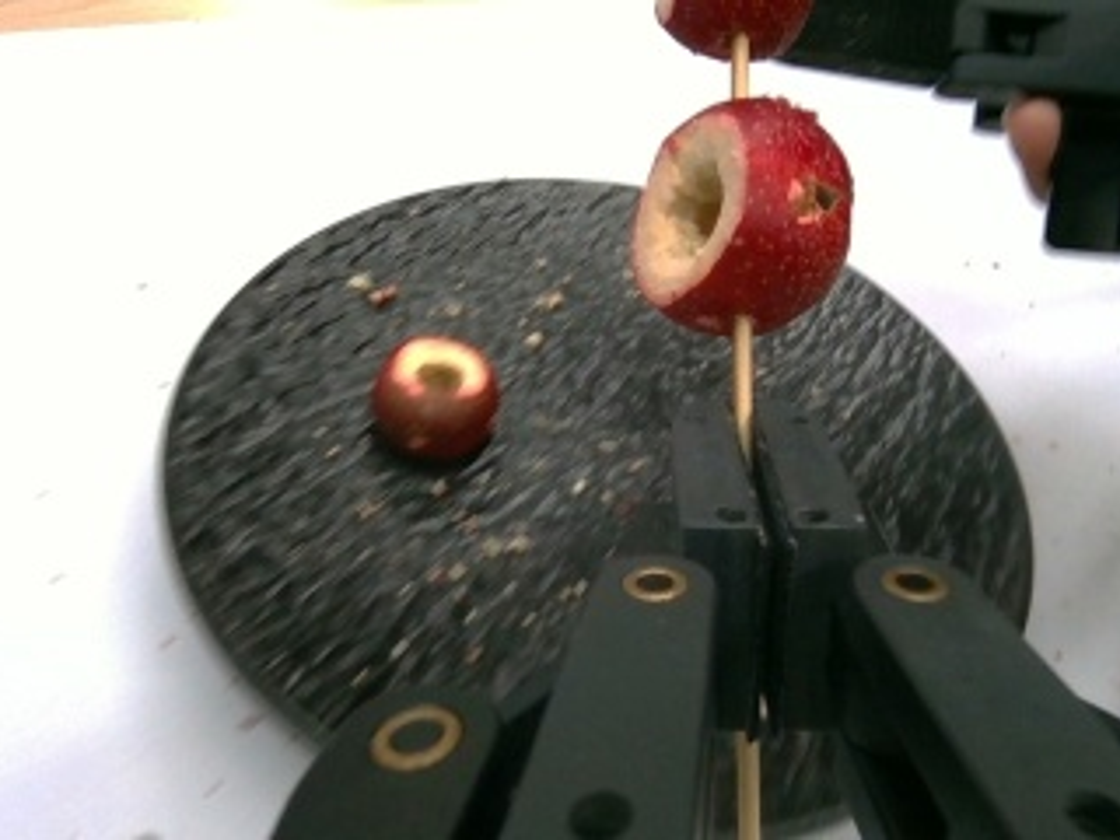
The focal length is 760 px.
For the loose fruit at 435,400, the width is 2.9 cm.
